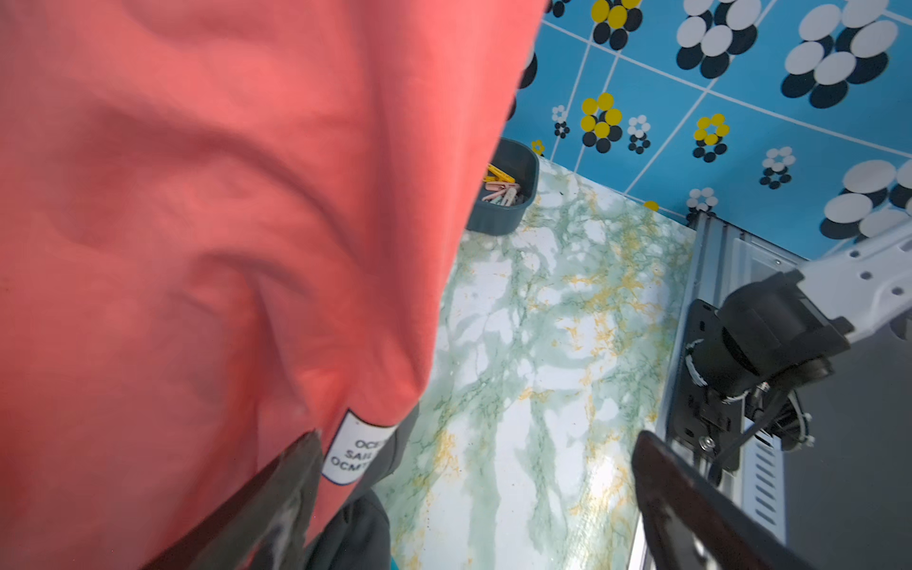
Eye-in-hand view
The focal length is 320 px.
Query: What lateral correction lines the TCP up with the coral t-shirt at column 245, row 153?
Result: 5.2 cm to the left.
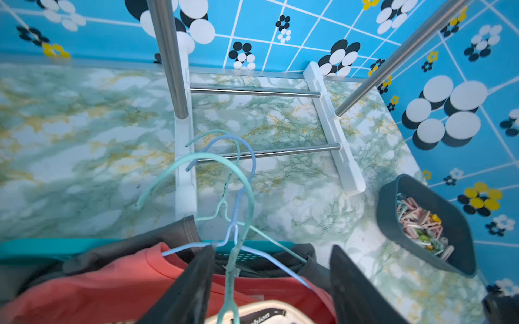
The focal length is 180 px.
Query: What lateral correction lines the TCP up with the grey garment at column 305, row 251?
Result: 5.5 cm to the right.
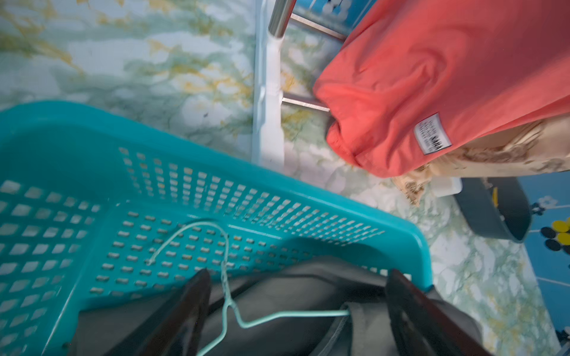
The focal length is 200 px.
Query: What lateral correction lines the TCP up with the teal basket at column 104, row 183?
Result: 16.1 cm to the left.
